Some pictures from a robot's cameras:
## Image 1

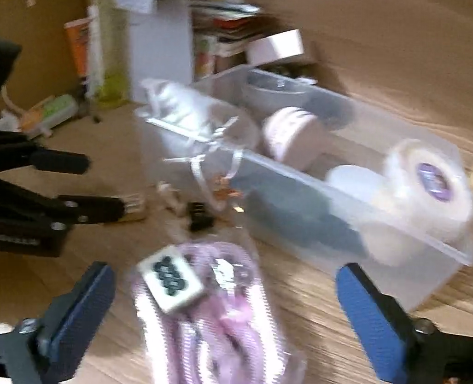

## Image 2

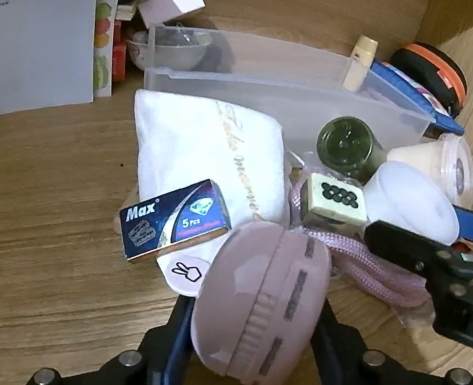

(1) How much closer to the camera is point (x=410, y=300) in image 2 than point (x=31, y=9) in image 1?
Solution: 0.117 metres
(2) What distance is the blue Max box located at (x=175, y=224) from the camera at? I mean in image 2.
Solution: 0.130 metres
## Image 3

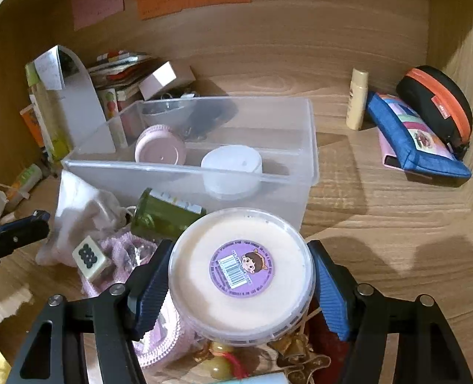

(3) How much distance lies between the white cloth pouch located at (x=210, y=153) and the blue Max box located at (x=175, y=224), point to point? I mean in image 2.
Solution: 0.041 metres
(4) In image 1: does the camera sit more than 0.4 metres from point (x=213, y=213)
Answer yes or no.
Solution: no
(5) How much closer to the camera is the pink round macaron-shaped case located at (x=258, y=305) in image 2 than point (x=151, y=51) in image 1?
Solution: 0.252 metres
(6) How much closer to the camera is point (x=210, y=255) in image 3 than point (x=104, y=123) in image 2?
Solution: 0.147 metres
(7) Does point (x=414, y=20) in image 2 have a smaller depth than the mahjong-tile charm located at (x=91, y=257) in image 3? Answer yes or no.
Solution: no
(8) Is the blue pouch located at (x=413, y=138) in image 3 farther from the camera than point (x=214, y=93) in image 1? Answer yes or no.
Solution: no
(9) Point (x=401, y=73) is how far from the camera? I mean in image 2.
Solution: 0.415 metres
